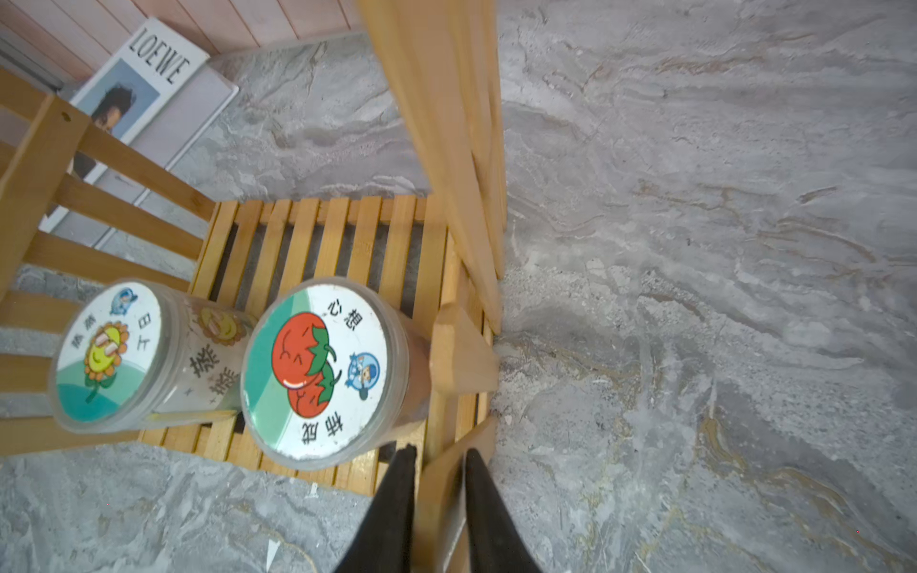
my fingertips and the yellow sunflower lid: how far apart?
The fingertips are 21.0 centimeters from the yellow sunflower lid.
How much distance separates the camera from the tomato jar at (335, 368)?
Approximately 15.0 centimeters.
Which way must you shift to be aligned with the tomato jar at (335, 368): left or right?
I'm going with left.
